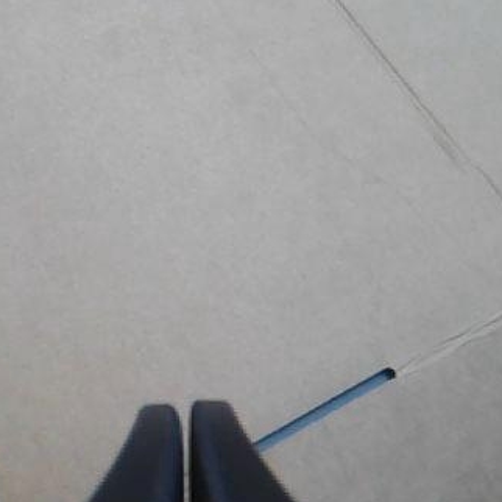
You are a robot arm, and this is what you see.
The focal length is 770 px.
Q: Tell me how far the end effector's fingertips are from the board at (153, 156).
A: 6.0 inches
